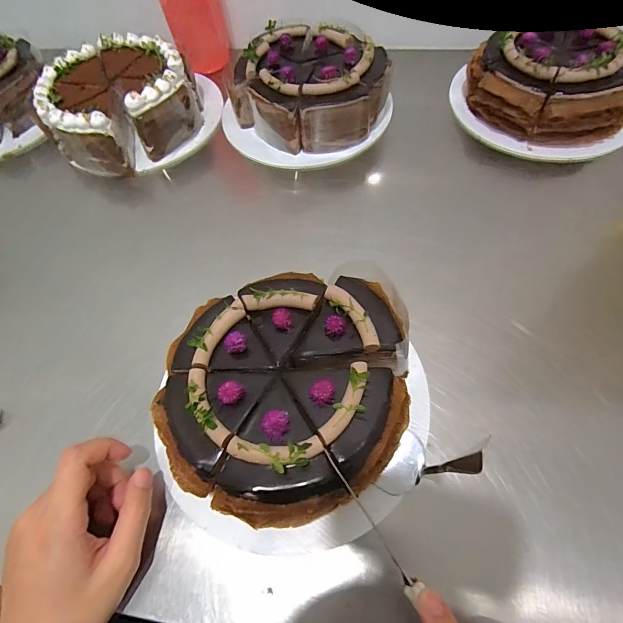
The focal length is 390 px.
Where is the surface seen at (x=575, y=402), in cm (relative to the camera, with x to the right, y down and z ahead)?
(28.7, 9.9, 42.0)

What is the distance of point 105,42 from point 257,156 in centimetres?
24.4

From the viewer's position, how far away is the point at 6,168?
1.611 ft

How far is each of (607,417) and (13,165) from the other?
752 millimetres

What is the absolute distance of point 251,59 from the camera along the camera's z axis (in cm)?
43.2

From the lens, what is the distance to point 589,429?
40.0 centimetres

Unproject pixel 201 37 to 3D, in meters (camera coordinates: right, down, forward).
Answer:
(-0.148, -0.370, 0.521)

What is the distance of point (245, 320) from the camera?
11.29 inches

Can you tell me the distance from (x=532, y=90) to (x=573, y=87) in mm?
41

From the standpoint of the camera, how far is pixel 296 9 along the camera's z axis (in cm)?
61.9

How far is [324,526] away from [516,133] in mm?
445

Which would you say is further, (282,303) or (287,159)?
(287,159)

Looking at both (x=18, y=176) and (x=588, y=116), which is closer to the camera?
(x=588, y=116)

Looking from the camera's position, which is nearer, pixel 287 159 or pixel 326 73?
pixel 326 73

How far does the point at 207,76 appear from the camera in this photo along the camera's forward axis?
55.4 centimetres

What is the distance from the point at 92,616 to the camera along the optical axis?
225mm

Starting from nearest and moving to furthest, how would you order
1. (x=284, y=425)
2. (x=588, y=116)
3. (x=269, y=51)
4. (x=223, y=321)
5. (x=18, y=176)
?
(x=284, y=425)
(x=223, y=321)
(x=588, y=116)
(x=269, y=51)
(x=18, y=176)

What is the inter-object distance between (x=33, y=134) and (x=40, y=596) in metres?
0.537

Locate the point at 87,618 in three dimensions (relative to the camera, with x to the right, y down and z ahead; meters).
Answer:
(-0.129, 0.177, 0.223)

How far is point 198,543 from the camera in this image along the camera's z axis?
0.866 feet

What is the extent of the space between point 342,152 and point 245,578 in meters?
0.416

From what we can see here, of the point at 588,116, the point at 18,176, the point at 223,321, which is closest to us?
the point at 223,321

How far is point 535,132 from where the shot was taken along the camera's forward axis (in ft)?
1.364
